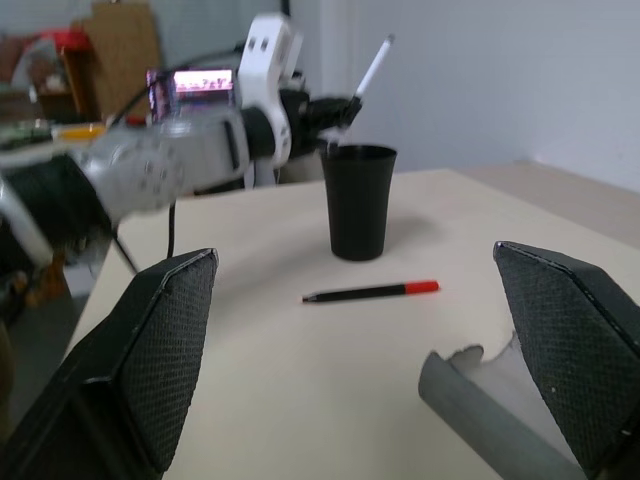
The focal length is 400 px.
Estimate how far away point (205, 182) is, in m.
0.298
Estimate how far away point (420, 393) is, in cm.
25.3
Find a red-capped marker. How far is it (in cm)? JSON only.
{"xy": [416, 287], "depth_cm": 37.0}
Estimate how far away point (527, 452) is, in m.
0.197
